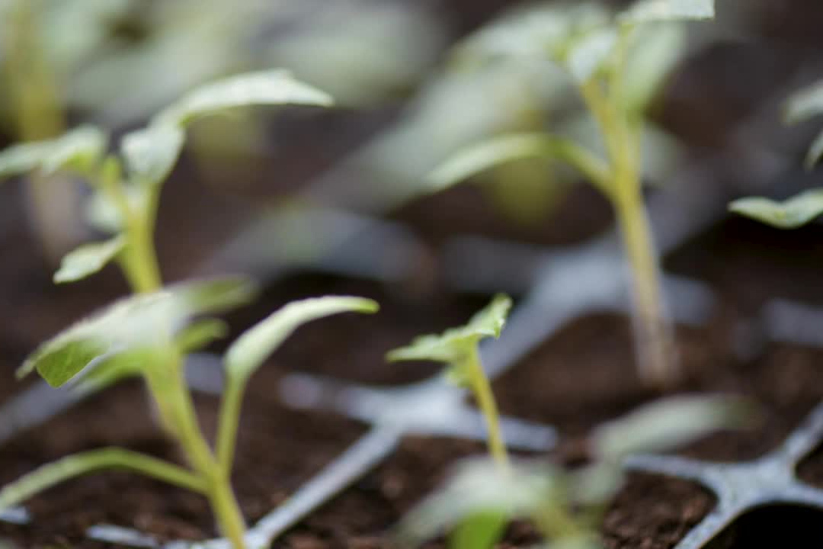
Operator: How wide does the seedling sprout at x=467, y=364 measure? (Unit: cm)
Robot: Approx. 1.4 centimetres
Operator: The plant stem at x=485, y=405 to the seedling sprout at x=467, y=364, how far? (Unit: cm)
Robot: Approx. 0.5 centimetres
